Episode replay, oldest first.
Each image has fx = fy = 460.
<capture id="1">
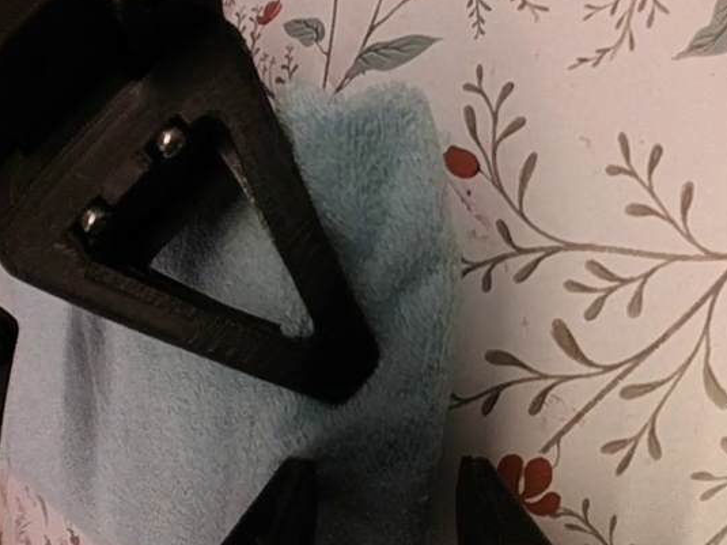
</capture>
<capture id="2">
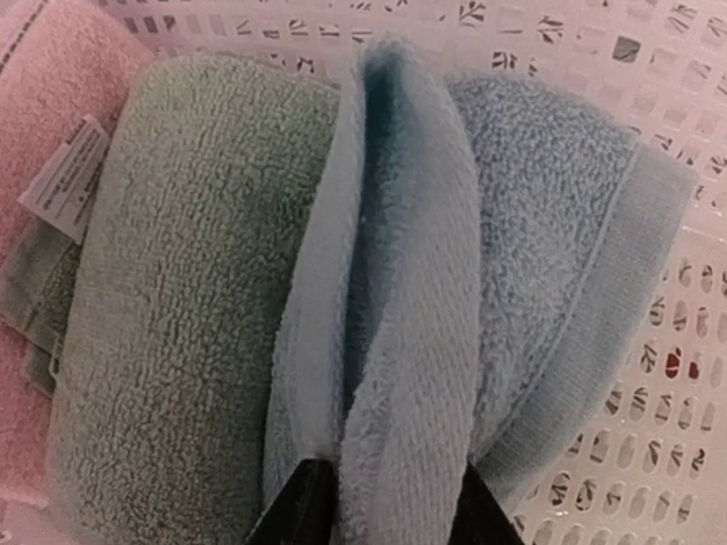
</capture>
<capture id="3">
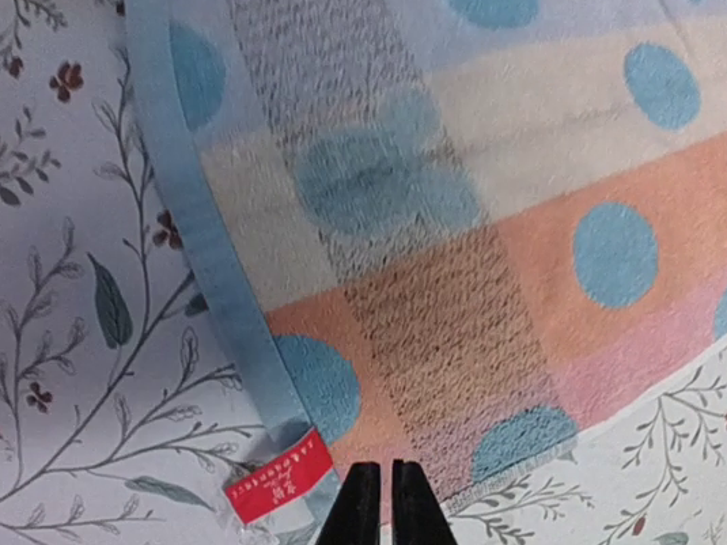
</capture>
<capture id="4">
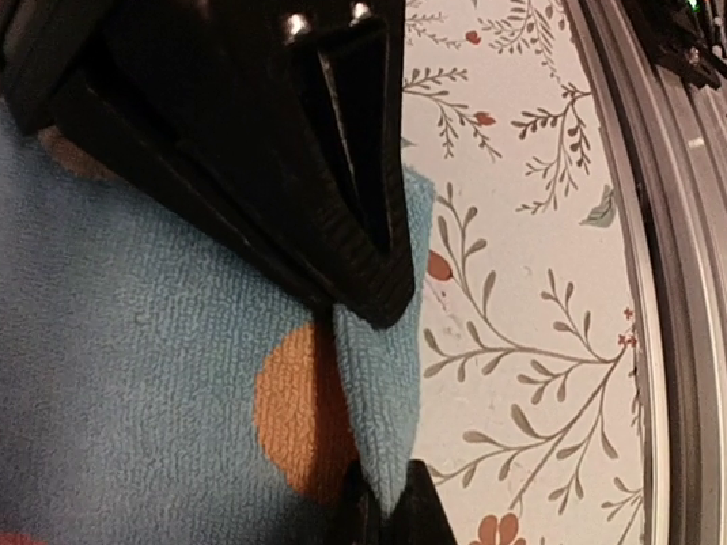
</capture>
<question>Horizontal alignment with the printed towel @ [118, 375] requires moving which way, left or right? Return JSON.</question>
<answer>{"value": "left"}</answer>
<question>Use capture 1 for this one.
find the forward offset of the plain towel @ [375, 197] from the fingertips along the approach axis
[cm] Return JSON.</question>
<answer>{"value_cm": 4.4}</answer>
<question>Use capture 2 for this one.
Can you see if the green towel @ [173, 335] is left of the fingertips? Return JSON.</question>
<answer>{"value": true}</answer>
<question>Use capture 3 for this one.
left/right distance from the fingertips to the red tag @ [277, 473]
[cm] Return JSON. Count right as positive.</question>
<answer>{"right_cm": -3.6}</answer>
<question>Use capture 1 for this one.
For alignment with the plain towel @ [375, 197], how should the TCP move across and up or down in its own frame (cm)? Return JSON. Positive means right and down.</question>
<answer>{"right_cm": -0.3, "down_cm": -4.9}</answer>
